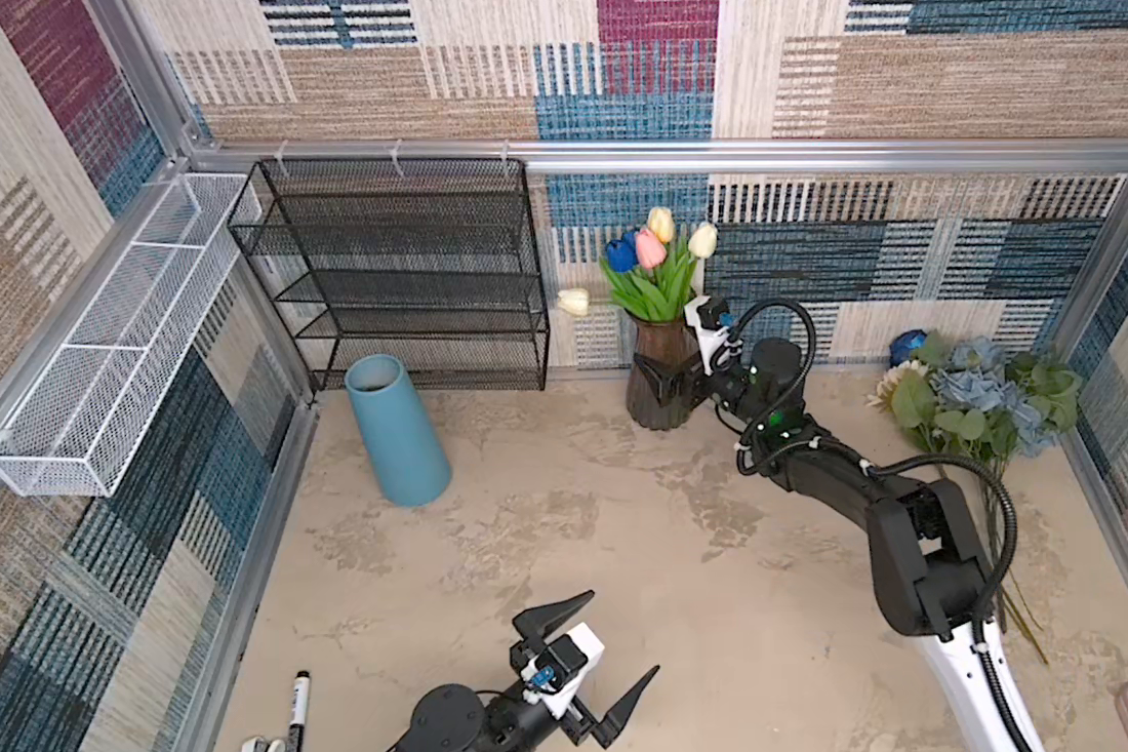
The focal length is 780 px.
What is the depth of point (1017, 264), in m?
1.149
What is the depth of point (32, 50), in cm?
73.1
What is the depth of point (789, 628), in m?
0.962
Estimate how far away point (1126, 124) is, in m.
0.985
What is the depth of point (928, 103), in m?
0.954
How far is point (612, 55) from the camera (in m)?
0.892
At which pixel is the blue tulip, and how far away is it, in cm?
(619, 263), 95.8 cm
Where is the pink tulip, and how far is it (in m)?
(652, 295), 0.994 m
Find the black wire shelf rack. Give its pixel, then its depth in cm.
(432, 268), 112.1 cm
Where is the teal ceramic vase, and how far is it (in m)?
(411, 466), 1.050 m
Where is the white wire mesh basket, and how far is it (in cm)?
(80, 425), 71.6 cm
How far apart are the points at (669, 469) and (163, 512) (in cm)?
63.5
